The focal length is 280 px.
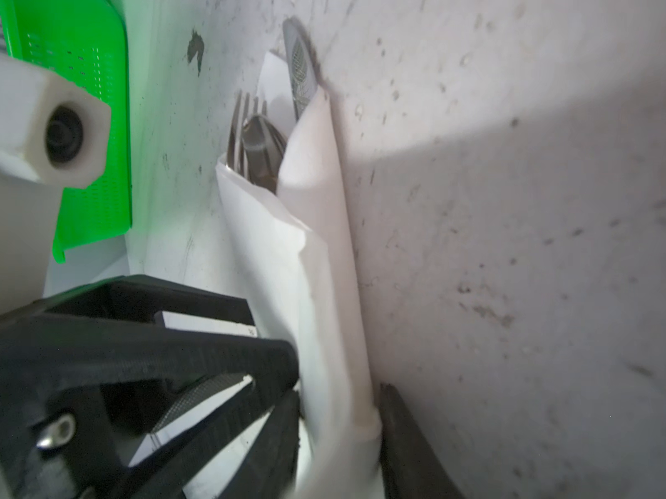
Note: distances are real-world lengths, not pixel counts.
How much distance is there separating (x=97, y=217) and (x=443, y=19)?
0.522 m

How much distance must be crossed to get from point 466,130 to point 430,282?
3.9 cm

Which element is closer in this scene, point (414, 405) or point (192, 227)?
point (414, 405)

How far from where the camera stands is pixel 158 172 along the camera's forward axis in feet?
0.985

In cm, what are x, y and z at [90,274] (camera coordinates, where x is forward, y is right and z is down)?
(58.7, -49.9, 4.7)

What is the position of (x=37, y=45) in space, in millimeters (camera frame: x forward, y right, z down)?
(282, -299, -193)

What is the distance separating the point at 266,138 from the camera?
0.118m

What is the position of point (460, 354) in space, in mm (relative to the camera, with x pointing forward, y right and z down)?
(77, 35, 27)

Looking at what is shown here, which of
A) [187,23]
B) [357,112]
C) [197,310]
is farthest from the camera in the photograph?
[187,23]

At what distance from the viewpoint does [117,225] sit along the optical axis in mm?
458

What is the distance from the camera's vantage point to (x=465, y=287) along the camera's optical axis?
7.3 centimetres

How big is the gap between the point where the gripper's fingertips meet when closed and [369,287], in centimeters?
3.8

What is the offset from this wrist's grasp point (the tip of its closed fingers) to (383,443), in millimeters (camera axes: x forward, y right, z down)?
(-8, 15, 8)

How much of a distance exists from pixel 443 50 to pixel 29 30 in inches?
16.24

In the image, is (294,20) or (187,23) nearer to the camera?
(294,20)

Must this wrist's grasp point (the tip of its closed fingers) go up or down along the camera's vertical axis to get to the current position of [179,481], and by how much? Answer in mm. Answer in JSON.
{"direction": "down", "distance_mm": 18}

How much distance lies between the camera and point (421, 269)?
0.268ft

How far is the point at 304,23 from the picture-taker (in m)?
0.104

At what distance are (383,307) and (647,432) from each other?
0.199ft

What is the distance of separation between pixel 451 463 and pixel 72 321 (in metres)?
0.118

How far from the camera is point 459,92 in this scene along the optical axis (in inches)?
2.64

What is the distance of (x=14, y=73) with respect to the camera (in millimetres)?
79

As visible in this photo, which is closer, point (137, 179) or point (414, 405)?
point (414, 405)

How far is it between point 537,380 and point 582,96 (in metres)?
0.057

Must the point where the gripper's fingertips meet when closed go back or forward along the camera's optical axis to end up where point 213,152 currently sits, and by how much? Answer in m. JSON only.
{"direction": "forward", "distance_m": 0.089}

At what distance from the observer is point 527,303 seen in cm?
6.3

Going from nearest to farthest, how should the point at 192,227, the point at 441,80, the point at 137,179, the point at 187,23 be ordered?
the point at 441,80 → the point at 187,23 → the point at 192,227 → the point at 137,179
